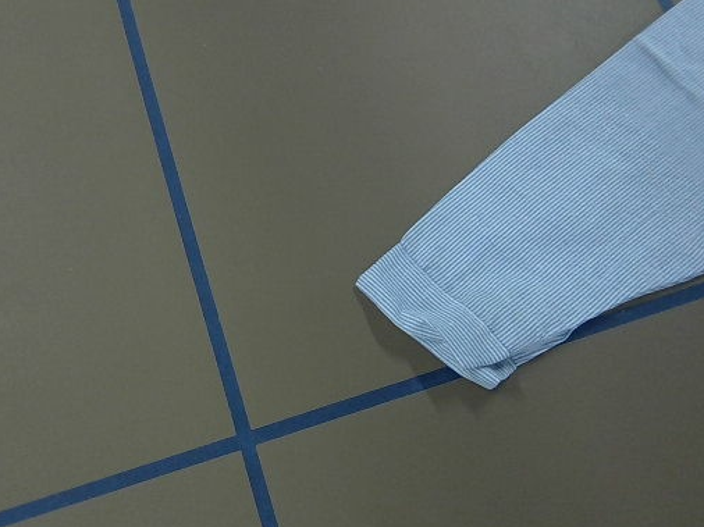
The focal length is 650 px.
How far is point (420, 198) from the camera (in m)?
0.47
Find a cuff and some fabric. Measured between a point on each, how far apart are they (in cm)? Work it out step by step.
Cuff: at (409, 298), depth: about 44.0 cm
Fabric: at (614, 200), depth: about 45.8 cm
Difference across the image: about 16.2 cm
Depth difference = 45.8 - 44.0 = 1.8 cm
Total distance = sqrt(difference across the image^2 + depth difference^2) = sqrt(16.2^2 + 1.8^2) = 16.3 cm
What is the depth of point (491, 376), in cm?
41.7
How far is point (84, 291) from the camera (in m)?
0.46
